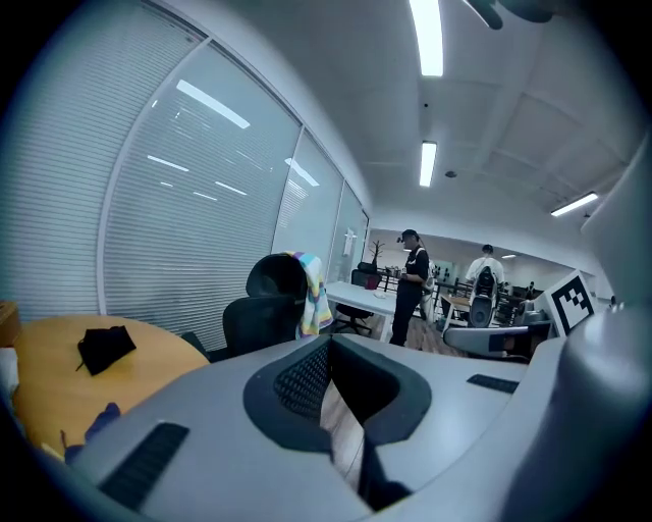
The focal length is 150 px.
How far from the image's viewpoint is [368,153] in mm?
2825

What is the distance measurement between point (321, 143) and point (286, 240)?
1.130 m

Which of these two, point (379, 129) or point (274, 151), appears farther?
point (379, 129)

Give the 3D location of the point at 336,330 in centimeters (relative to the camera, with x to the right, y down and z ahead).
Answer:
(14.1, 107.3, 218.6)

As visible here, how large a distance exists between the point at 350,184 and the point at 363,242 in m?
1.607

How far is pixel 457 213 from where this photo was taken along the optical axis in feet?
9.904

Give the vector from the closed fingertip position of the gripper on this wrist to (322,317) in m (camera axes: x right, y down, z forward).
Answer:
(-0.028, 0.190, 0.510)

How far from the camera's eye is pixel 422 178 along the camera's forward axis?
2.270 meters

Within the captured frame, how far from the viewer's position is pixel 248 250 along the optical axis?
1000 millimetres

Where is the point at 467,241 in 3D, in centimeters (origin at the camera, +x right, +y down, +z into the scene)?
(335.5, -44.2, 293.7)

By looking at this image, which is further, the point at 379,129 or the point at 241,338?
the point at 379,129

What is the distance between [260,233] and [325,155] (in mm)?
1235

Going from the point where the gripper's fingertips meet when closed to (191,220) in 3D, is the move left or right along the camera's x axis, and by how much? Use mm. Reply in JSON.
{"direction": "left", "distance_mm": 718}

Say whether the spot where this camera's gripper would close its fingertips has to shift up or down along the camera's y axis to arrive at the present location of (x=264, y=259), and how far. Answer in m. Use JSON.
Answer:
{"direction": "up", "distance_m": 0.054}

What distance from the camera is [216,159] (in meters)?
0.663

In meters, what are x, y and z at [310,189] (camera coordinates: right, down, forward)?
(-0.174, -0.718, 1.482)

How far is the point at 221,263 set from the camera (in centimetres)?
83.7

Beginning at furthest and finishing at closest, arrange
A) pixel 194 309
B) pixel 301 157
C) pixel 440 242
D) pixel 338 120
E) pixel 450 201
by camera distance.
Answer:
pixel 440 242, pixel 450 201, pixel 338 120, pixel 301 157, pixel 194 309

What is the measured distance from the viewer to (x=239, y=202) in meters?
0.873

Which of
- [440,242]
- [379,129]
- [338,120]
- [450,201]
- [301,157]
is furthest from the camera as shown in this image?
[440,242]

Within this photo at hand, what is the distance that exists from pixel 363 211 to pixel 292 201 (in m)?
2.326

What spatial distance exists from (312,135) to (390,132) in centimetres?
181.0

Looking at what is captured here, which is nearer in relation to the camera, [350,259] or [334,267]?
[334,267]

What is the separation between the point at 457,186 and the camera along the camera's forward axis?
9.581 ft

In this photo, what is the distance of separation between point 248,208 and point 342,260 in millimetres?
1901

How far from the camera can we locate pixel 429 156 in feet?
5.501

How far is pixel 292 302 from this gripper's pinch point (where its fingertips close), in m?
0.442
